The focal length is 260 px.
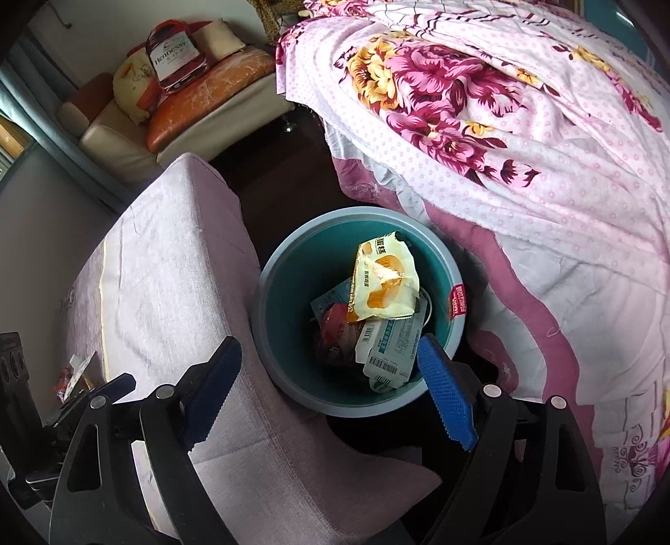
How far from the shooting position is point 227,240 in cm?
35.1

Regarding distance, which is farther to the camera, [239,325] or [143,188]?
[143,188]

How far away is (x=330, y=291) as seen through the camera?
0.403 meters

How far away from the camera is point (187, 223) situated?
12.06 inches

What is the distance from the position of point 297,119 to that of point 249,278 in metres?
1.123

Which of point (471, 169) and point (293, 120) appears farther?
point (293, 120)

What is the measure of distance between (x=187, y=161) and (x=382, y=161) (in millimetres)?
352

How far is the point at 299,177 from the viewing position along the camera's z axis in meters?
1.027

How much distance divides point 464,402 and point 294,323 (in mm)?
320

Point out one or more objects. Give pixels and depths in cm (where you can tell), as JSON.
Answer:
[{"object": "orange cushion", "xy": [207, 86], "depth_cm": 78.6}, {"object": "teal bin", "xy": [271, 294], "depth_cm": 31.2}, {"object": "small wrapper", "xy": [74, 374]}, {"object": "floral bedspread", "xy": [503, 124], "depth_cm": 16.0}, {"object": "red wrapper", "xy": [334, 331], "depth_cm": 34.1}, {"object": "white barcoded packet", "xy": [388, 353], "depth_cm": 29.6}]

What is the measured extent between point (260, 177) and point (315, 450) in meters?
1.111

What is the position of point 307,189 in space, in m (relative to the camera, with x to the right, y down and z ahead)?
(-0.107, -0.331, 0.992)

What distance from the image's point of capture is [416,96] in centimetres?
21.1

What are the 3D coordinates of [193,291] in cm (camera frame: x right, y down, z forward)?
(-15.6, 2.1, 25.6)

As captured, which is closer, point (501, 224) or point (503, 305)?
point (501, 224)

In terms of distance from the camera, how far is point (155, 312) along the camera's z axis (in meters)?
0.268

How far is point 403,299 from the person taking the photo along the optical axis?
0.275 meters

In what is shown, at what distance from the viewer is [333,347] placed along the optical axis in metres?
0.340
